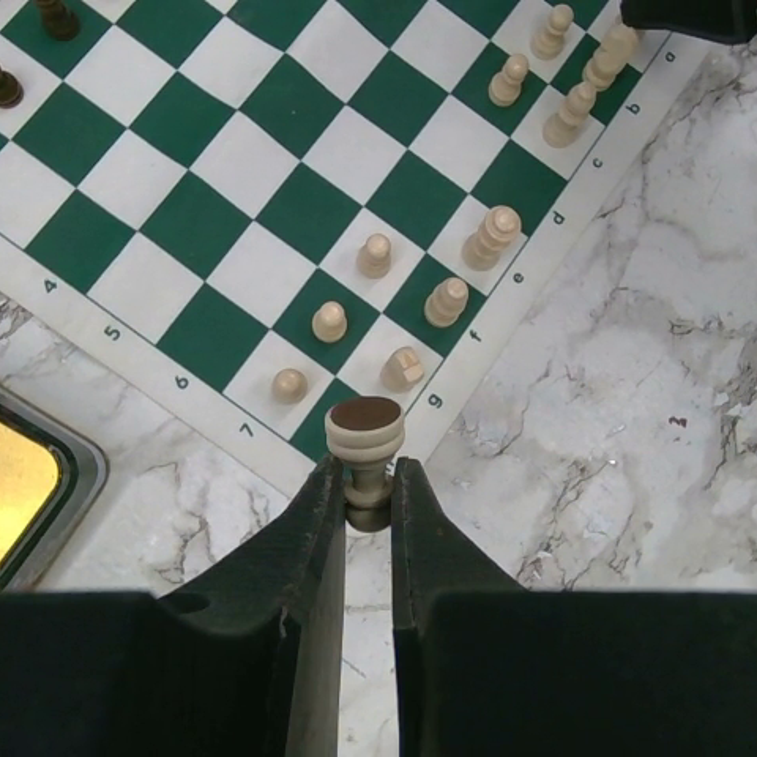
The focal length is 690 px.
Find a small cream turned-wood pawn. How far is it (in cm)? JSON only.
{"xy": [508, 82], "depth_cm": 32.7}
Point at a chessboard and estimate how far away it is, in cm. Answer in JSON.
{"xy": [229, 134], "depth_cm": 32.3}
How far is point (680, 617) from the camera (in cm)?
3.4
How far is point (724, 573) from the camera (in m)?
0.331
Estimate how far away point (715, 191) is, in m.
0.353
